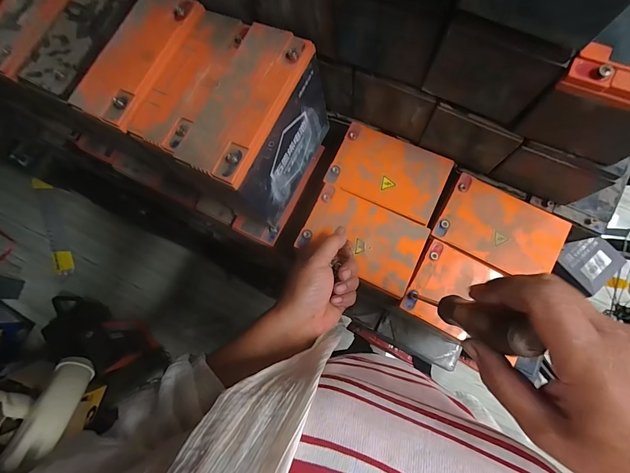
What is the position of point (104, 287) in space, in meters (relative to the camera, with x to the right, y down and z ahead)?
(-0.934, 0.225, 1.440)

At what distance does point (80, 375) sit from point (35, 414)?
138 mm

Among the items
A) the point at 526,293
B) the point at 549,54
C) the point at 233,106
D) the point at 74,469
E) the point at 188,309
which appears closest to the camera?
the point at 526,293

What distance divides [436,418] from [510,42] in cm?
29.4

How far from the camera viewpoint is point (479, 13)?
25.0 cm

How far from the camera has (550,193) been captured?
41.8cm

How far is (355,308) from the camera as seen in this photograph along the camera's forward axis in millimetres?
605

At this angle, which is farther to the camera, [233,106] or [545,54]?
[233,106]

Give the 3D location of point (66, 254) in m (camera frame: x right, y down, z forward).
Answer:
(-1.191, 0.085, 1.555)

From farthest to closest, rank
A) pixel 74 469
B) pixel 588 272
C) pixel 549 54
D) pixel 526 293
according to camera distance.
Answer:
pixel 588 272 > pixel 549 54 > pixel 74 469 > pixel 526 293

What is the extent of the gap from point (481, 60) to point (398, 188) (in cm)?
17.8

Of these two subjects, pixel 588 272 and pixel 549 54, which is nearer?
pixel 549 54

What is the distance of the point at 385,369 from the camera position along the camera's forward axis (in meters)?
0.345

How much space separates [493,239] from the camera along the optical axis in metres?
0.421

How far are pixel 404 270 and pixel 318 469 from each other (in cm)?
27.4

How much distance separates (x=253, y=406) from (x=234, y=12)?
1.376 feet

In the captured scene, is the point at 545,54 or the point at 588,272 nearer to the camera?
the point at 545,54

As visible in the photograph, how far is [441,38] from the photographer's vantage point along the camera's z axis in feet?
0.942

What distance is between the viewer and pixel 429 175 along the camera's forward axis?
0.438m

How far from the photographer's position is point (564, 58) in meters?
0.256

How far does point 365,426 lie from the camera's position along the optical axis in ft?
0.660

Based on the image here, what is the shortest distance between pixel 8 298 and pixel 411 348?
1.812 m

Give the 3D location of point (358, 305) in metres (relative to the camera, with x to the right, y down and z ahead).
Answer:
(0.082, 0.129, 0.605)
